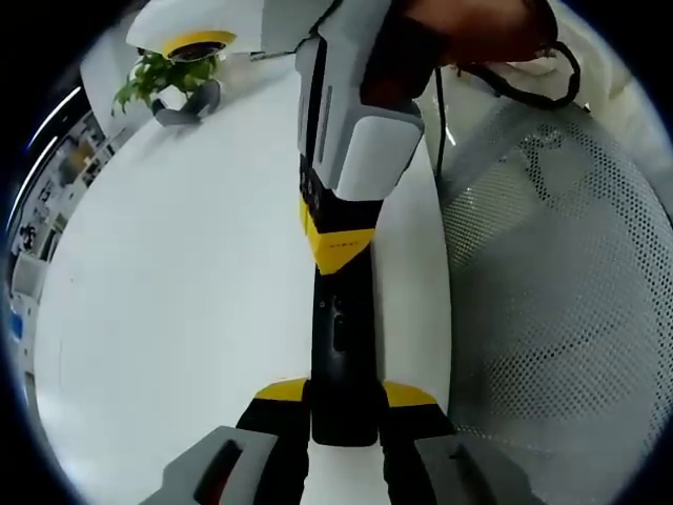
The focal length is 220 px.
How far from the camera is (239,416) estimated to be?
0.375 ft

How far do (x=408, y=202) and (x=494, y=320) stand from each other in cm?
12.4

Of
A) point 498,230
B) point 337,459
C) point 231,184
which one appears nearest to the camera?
point 337,459

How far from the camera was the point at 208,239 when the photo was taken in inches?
7.07

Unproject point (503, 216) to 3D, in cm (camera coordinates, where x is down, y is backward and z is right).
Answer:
(-4.2, -14.1, 12.2)

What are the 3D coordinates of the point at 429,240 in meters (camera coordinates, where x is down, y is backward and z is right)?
(-0.023, -0.172, 0.066)

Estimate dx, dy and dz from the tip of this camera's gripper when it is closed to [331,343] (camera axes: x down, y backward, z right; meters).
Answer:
(-0.006, -0.005, -0.007)

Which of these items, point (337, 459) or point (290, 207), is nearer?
point (337, 459)

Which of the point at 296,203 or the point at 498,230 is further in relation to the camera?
the point at 296,203

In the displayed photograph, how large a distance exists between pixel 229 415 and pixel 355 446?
3.45 inches

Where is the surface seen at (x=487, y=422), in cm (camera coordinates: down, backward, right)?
(10.5, -10.3, 9.6)

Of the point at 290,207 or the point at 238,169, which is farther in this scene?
the point at 238,169

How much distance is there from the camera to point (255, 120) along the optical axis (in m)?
0.292

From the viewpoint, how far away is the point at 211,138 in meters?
0.278

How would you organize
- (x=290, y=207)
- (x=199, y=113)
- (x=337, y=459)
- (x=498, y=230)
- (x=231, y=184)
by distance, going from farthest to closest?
(x=199, y=113)
(x=231, y=184)
(x=290, y=207)
(x=498, y=230)
(x=337, y=459)

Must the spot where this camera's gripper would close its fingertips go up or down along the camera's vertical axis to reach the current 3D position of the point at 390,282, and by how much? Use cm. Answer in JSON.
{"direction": "up", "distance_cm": 4.1}

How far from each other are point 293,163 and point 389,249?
14.8 centimetres

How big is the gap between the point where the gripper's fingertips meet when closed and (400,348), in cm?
3.8

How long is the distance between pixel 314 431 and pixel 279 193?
201mm

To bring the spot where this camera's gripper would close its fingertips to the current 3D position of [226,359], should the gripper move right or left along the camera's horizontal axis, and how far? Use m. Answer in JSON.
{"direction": "left", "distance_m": 0.084}

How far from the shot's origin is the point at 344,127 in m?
0.052

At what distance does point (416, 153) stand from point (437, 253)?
14.0 cm

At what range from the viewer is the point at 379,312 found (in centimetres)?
14.7

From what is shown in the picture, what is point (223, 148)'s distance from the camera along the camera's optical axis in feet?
0.835

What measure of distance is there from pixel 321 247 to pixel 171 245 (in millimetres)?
189

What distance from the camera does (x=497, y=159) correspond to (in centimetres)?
14.7

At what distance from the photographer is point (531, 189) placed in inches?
4.59
